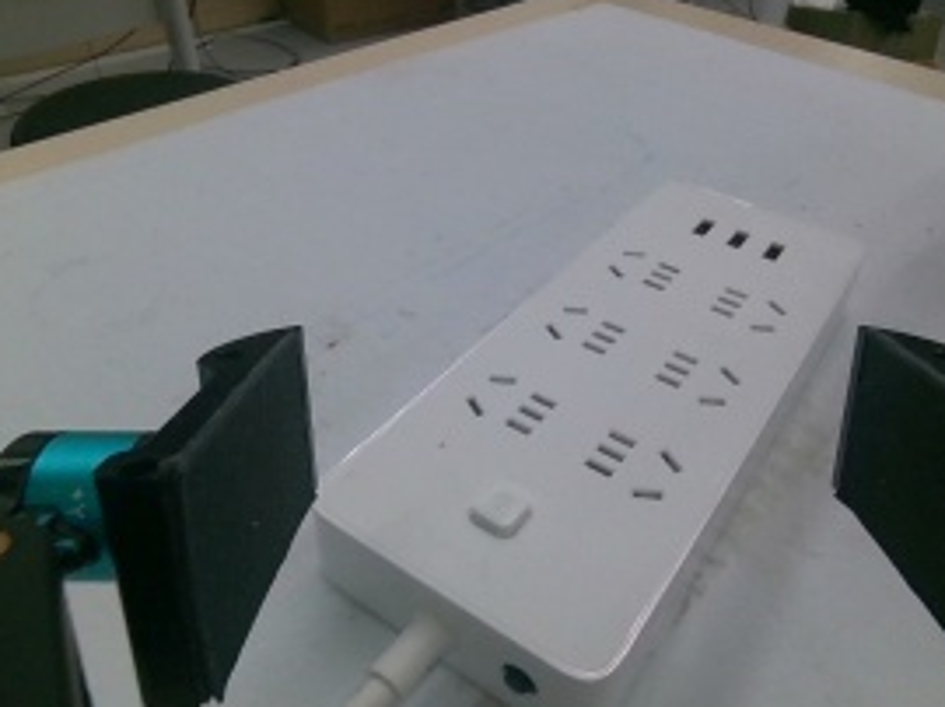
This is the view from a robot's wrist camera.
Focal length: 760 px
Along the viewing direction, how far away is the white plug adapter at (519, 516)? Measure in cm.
18.3 centimeters
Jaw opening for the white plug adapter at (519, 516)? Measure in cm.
8.7 centimeters
